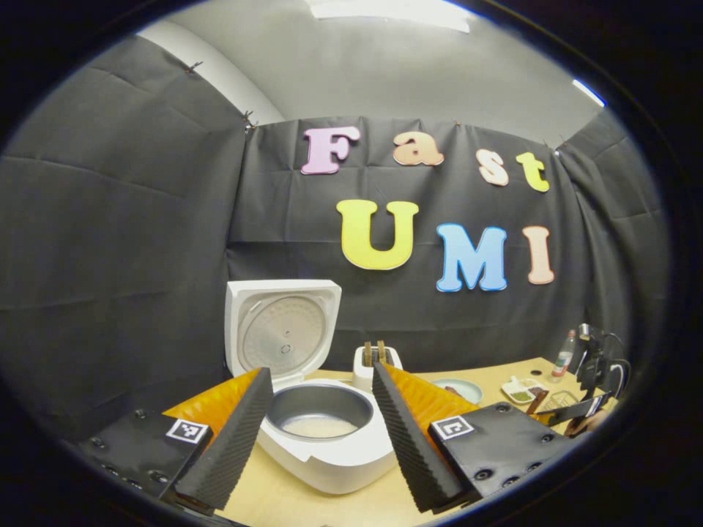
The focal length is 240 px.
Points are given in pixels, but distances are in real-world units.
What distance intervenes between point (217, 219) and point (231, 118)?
72.9 cm

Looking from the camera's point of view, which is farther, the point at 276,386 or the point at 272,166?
the point at 272,166

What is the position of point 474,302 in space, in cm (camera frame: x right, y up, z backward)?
(55.4, -19.0, -92.6)

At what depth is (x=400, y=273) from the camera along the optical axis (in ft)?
3.202

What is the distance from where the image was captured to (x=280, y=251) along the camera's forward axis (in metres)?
1.023

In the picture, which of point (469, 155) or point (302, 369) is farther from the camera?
point (469, 155)

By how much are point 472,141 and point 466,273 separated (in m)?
0.846

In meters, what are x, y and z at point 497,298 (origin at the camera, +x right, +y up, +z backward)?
(0.677, -0.171, -0.913)

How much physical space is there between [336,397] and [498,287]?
2.840ft

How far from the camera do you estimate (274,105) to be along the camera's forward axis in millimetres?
2488

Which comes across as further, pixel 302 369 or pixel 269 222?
pixel 269 222

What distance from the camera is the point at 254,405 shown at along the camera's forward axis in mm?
99

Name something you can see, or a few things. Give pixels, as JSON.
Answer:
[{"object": "white rice cooker", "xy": [326, 458]}]

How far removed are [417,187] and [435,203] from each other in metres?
0.117

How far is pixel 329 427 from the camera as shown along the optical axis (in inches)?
17.31

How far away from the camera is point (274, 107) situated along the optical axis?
8.249 ft

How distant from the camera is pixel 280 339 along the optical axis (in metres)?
0.457

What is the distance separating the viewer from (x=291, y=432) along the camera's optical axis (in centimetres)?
40.3
